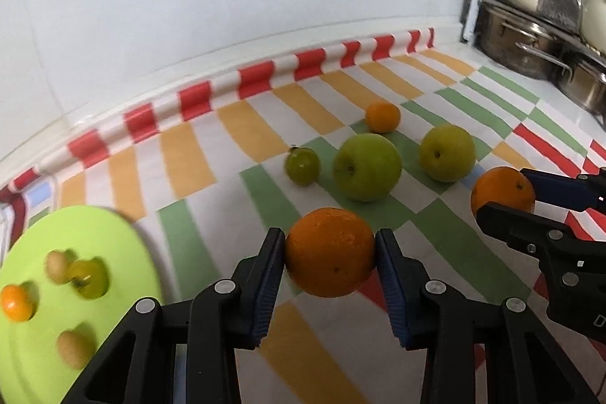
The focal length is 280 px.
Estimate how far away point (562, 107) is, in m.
0.37
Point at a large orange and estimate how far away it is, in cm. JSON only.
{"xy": [329, 246], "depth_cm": 10.4}
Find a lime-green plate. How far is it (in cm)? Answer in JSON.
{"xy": [97, 233], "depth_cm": 15.1}
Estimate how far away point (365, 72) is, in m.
0.37
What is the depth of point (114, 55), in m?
0.20
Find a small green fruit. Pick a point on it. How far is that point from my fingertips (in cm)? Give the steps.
Where the fingertips would meet: at (329, 237), depth ≈ 13.1 cm
Small green fruit: at (301, 162), depth ≈ 20.8 cm
Forward = object depth − fingertip depth = 20.8 − 13.1 = 7.7 cm
Right of the fingertips ≈ -2.1 cm
Down from the fingertips ≈ -3.7 cm
Straight-line distance = √(forward² + right² + down²) = √(7.7² + (-2.1)² + (-3.7)²) = 8.8 cm
